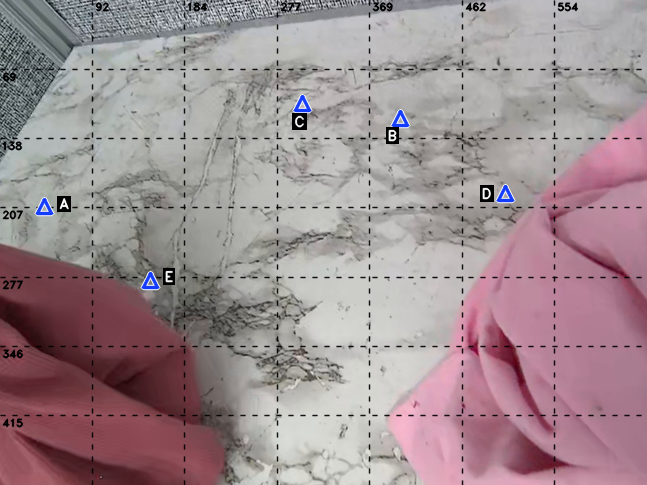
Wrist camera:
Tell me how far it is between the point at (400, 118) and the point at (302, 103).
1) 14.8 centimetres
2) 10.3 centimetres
2
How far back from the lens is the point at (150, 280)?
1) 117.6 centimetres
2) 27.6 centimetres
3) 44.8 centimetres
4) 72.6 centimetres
3
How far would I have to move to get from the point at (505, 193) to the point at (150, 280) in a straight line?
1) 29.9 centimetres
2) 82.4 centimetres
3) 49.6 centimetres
1
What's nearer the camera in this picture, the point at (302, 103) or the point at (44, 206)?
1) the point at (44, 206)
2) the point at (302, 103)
2
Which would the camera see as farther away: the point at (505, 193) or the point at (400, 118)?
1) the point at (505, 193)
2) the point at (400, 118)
2
